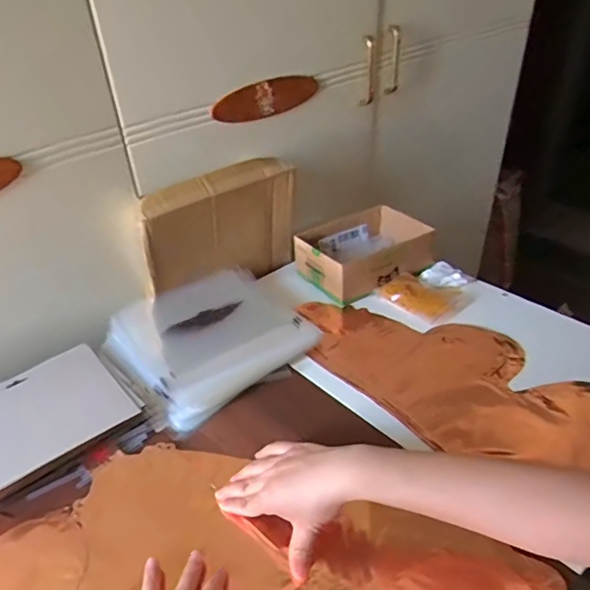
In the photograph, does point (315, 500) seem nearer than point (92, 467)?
Yes

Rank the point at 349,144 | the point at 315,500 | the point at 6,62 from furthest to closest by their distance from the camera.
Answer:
1. the point at 349,144
2. the point at 6,62
3. the point at 315,500

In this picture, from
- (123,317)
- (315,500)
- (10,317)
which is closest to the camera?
(315,500)

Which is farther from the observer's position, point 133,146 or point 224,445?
point 133,146

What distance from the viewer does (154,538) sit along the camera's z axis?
1.524 feet

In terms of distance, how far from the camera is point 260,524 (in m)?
0.473

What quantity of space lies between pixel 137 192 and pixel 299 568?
1.710 ft

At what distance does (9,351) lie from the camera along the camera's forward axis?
25.18 inches

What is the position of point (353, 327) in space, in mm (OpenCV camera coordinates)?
(83, 49, 738)

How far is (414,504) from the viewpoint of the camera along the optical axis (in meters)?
0.394

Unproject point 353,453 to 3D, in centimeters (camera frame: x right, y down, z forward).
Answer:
(5.0, 13.7, 42.4)

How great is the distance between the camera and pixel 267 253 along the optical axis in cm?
84.6

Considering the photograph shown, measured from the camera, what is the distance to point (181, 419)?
0.580 meters

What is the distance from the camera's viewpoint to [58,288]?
2.198ft

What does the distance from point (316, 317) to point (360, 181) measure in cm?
42.5

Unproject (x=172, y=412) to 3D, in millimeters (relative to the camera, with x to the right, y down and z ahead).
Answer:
(-147, 141, 585)

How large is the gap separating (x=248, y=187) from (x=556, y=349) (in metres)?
0.515

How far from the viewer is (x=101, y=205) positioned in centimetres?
68.1

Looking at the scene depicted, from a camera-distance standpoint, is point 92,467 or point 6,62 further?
point 6,62

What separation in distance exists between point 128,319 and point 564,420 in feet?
1.870

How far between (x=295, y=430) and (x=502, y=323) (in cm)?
40.5

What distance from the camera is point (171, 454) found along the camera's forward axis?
1.756 ft

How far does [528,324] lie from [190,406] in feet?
1.721
